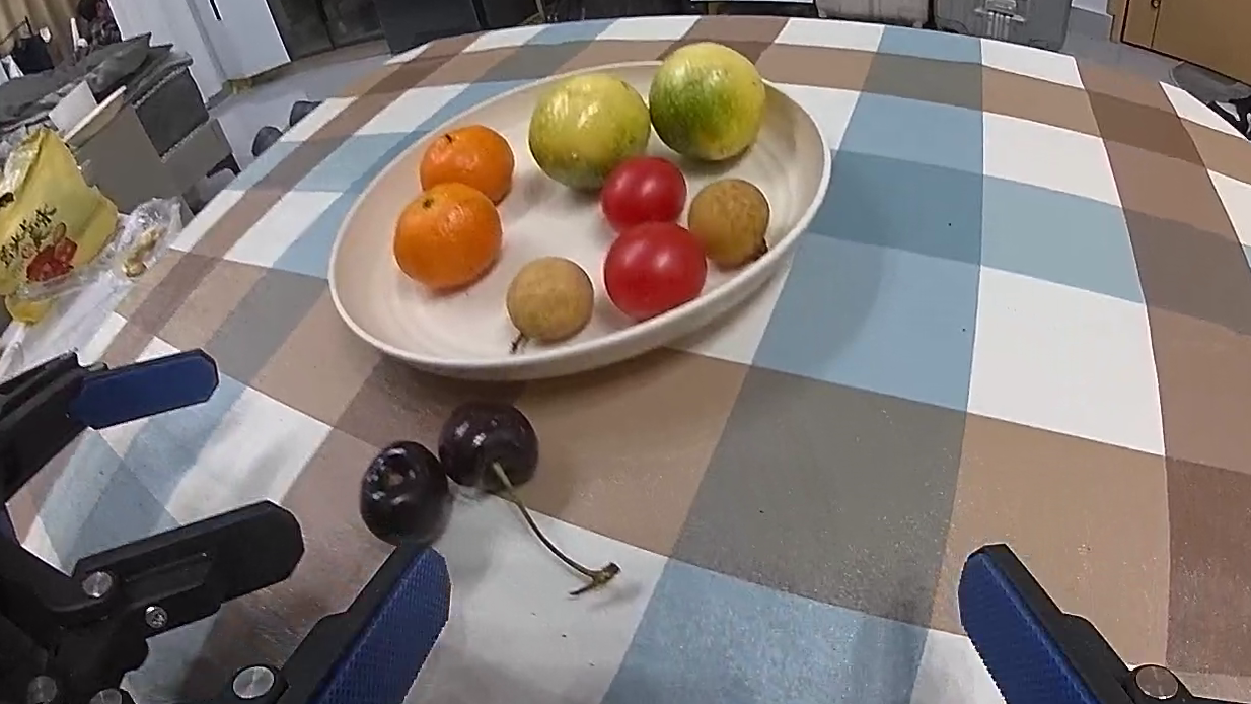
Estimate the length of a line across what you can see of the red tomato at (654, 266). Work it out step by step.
Actual size ≈ 3.4 cm
Edge pixels: (606, 287), (702, 247)
Apparent size = sqrt((702 - 606)^2 + (287 - 247)^2) = 104 px
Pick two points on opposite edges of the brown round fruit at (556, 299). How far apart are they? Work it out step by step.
Actual size ≈ 3.0 cm
Edge pixels: (506, 299), (593, 299)
Apparent size = 593 - 506 = 87 px
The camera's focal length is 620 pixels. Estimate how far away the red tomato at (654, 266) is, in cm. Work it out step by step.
Distance = focal length * actual size / apparent size = 620 * 3.4 / 104 = 20.3 cm
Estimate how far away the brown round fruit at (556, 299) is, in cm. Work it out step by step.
Distance = focal length * actual size / apparent size = 620 * 3.0 / 87 = 21.4 cm
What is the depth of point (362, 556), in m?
0.173
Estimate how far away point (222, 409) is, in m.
0.226
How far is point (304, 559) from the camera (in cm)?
17.3
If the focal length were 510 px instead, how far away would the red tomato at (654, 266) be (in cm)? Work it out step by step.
Distance = focal length * actual size / apparent size = 510 * 3.4 / 104 = 16.7 cm
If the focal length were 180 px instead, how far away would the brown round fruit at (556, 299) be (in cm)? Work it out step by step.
Distance = focal length * actual size / apparent size = 180 * 3.0 / 87 = 6.2 cm
